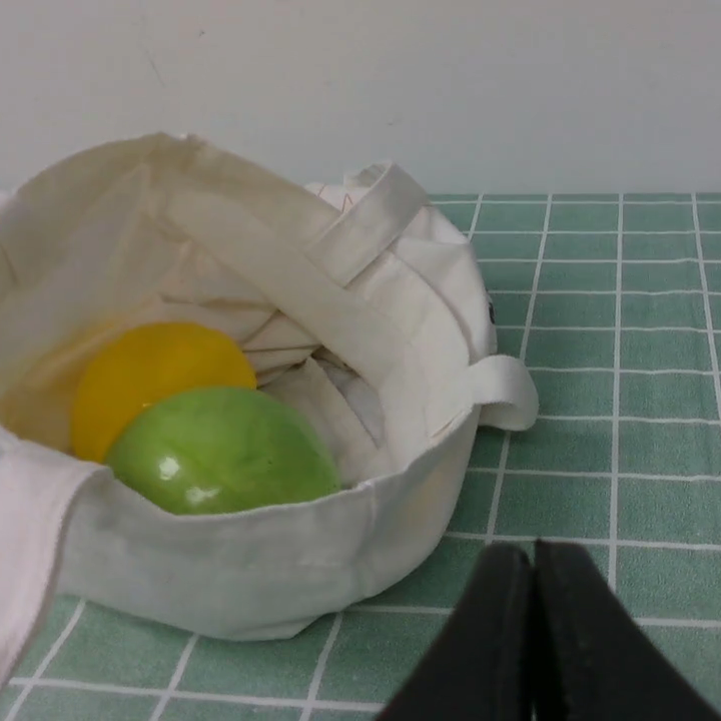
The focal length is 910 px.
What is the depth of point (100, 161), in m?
0.326
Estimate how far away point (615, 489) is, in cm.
34.6
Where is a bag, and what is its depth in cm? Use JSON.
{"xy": [155, 231], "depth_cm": 35.5}
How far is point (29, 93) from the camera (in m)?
0.565
